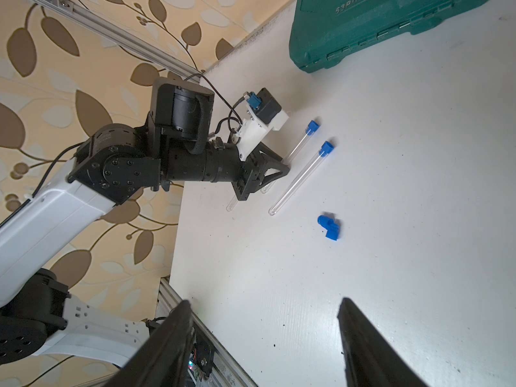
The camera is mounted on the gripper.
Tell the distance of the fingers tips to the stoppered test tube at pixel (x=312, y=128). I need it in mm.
312
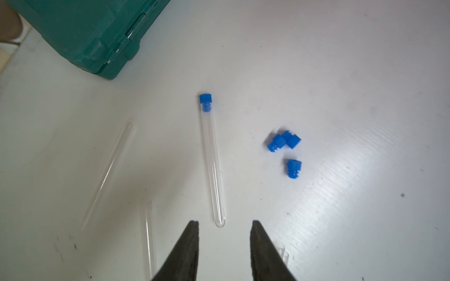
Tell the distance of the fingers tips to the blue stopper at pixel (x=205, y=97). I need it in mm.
159
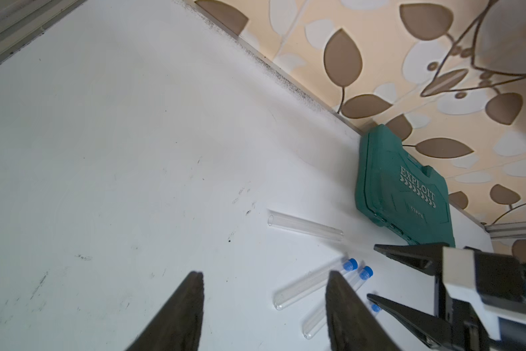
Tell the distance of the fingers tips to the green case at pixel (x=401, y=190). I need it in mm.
426
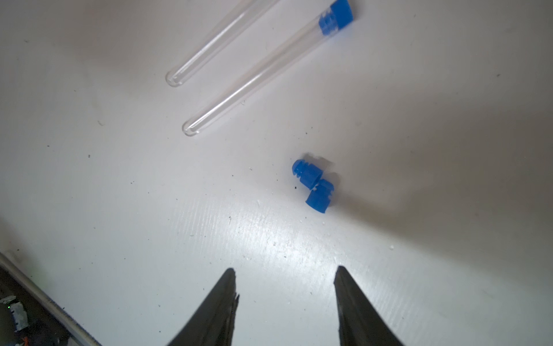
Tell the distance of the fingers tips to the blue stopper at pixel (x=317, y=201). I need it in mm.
64
